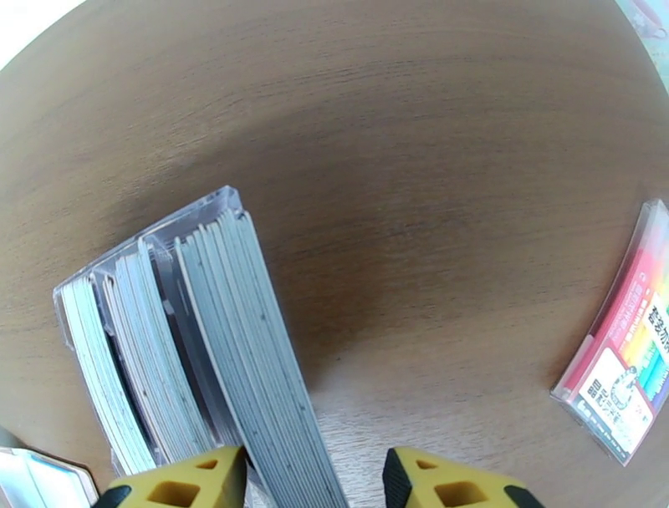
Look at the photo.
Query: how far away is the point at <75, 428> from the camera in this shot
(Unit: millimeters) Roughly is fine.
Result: 168
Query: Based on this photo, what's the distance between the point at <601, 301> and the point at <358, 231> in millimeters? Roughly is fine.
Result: 142
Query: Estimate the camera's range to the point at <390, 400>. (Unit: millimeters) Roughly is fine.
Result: 156
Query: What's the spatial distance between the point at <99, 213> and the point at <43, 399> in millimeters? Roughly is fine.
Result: 142
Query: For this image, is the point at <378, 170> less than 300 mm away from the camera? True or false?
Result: True
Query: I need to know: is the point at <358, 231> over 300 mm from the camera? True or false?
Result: False
